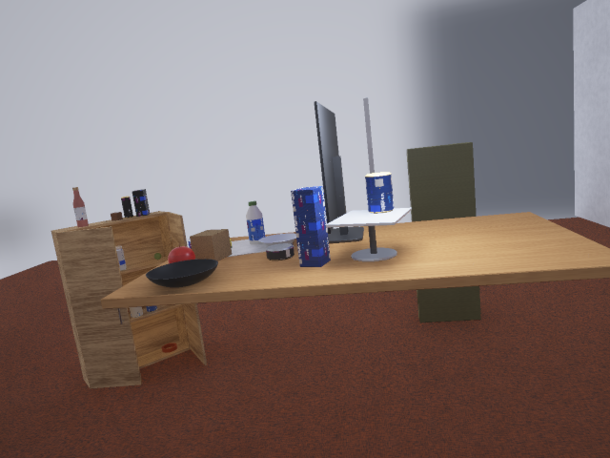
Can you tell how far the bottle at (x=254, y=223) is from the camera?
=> Roughly 5.2 feet from the viewpoint.
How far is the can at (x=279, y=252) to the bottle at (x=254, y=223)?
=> It's about 1.0 feet.
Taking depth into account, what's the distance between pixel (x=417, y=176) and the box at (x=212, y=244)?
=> Approximately 6.0 feet.
